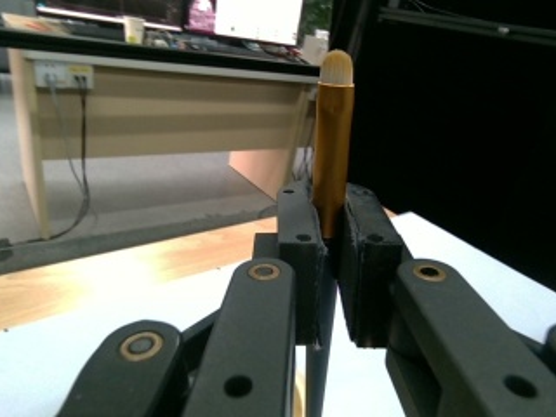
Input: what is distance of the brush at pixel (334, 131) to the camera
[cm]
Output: 9.1
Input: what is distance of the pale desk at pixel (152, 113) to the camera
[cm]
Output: 151.0
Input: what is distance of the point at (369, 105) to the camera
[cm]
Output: 144.2
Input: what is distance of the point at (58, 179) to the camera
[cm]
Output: 193.3
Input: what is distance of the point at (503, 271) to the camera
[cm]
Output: 53.6
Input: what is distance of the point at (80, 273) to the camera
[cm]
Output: 40.6
